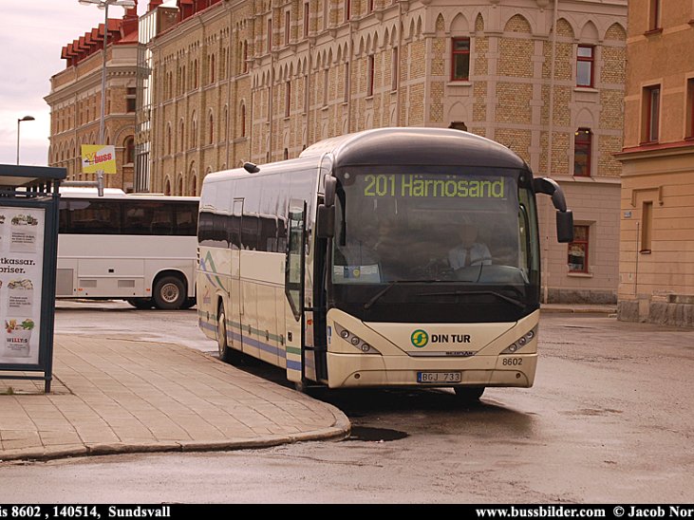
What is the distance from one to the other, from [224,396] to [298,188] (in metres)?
2.95

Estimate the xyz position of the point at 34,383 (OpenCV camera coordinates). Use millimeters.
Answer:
(-3460, 1373, 16579)

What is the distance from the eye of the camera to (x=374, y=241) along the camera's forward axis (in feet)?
51.7

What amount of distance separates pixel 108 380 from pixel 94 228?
2424cm

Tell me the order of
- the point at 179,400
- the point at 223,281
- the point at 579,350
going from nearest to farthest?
the point at 179,400, the point at 223,281, the point at 579,350

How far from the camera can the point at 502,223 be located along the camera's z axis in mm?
15999

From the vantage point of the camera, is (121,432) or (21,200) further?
(21,200)

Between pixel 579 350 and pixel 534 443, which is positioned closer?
pixel 534 443

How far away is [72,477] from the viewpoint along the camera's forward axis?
10251mm

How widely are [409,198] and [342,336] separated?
1.65m

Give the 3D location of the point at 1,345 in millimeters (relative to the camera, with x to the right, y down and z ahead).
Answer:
(-3621, 900, 15681)

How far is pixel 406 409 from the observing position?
16062mm

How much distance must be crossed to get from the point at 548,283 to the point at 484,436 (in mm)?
39958

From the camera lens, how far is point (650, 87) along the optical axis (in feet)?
138

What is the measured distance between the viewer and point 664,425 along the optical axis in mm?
14632

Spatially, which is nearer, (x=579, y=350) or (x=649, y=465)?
(x=649, y=465)

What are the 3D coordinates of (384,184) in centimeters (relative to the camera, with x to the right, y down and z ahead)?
(39, -80, 1591)

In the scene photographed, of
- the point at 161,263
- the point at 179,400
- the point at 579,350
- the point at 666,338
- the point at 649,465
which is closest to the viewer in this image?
the point at 649,465

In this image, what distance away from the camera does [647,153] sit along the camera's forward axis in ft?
136

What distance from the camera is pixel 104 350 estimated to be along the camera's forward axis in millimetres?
22736

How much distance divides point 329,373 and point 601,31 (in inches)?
1612

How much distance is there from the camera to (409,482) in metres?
10.4

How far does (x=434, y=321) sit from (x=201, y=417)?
2937 millimetres
